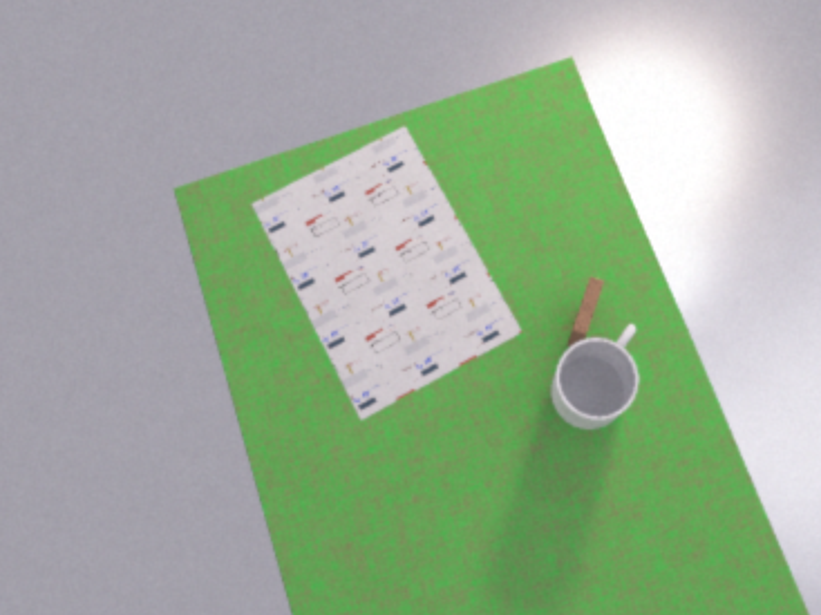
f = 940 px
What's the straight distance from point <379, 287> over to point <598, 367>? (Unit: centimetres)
27.3 centimeters
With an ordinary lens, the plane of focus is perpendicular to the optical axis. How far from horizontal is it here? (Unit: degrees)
14°
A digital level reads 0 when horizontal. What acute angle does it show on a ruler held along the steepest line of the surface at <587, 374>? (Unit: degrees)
0°
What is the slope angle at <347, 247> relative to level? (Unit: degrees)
0°
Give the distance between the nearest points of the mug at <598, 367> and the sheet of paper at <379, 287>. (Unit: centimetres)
6.0 centimeters
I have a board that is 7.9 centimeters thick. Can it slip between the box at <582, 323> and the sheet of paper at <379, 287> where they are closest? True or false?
false
